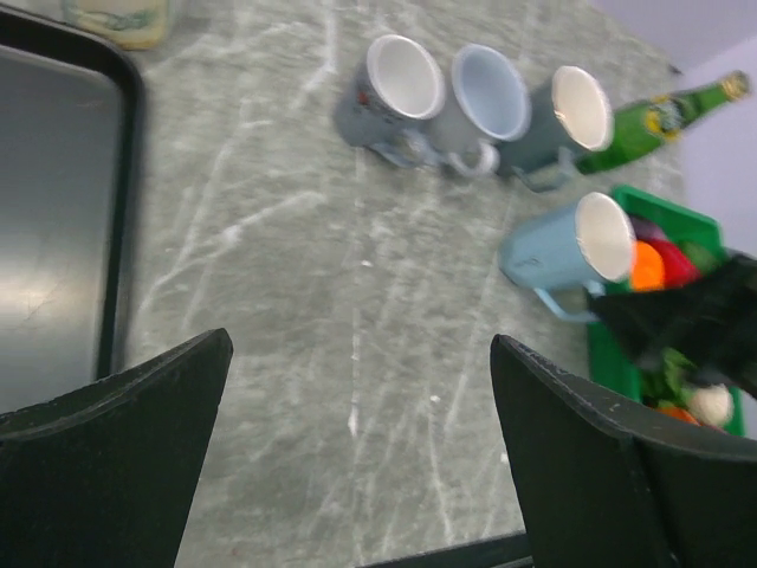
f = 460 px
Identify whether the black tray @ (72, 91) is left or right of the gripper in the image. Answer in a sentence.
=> For alignment with the black tray @ (72, 91), the direction of travel is left.
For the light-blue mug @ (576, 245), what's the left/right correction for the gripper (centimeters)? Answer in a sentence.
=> Centering the tool tip on the light-blue mug @ (576, 245) calls for a sideways translation of 18.0cm right.
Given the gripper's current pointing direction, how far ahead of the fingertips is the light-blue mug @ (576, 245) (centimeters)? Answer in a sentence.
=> In the pointing direction, the distance still to close between the jaws and the light-blue mug @ (576, 245) is 20.9cm.
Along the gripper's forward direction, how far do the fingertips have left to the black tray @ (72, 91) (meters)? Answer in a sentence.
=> For the fingertips to be even with the black tray @ (72, 91), the arm must advance 0.225m.
